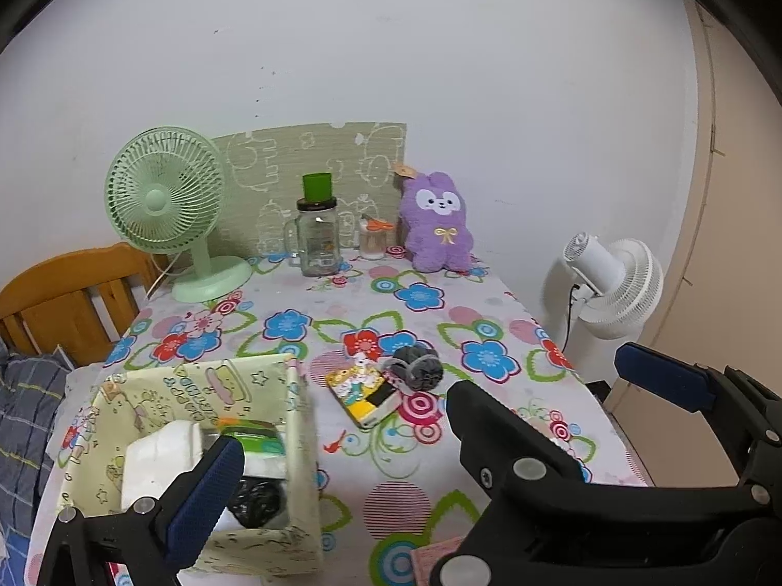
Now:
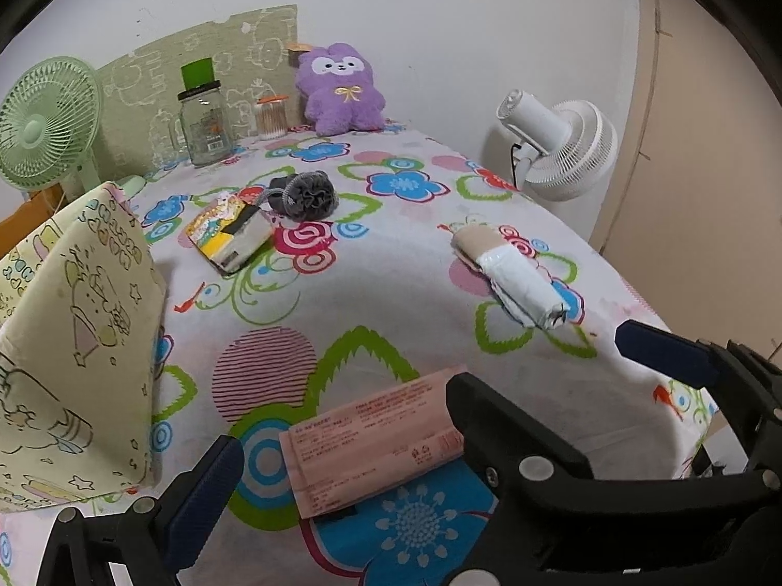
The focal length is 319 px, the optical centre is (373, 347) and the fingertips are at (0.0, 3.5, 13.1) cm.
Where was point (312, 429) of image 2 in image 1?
[429, 550]
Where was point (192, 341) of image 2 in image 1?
[345, 480]
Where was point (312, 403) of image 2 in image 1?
[427, 535]
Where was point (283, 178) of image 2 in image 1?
[404, 348]
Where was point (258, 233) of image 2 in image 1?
[392, 405]
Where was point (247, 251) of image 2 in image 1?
[382, 417]
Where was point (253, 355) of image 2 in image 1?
[389, 499]
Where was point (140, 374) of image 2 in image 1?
[309, 498]
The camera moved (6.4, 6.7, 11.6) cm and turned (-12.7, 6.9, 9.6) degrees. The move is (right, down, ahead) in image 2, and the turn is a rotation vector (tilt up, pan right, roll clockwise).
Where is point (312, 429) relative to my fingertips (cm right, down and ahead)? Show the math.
In image 1: (429, 550)
Lens distortion: too large to triangulate
Depth: about 12.8 cm
Right of the camera = (x - centre x) * depth / focal length = (312 - 373) * 12.8 / 319 = -2.4 cm
Down from the camera = (y - centre y) * depth / focal length = (429 - 347) * 12.8 / 319 = 3.3 cm
From the fingertips = (right, down, depth) - fingertips = (-2.4, 3.3, 12.8) - (0.0, 3.5, 13.1) = (-2.4, -0.2, -0.3) cm
Would closing now pinch that exact spot? maybe
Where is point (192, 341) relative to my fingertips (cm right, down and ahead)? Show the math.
In image 1: (345, 480)
Lens distortion: too large to triangulate
Depth: about 16.9 cm
Right of the camera: about -10.8 cm
Down from the camera: about -0.4 cm
From the fingertips = (right, down, depth) - fingertips = (-10.8, -0.4, 16.9) - (0.0, 3.5, 13.1) = (-10.8, -3.9, 3.8) cm
Would closing now pinch that exact spot? no
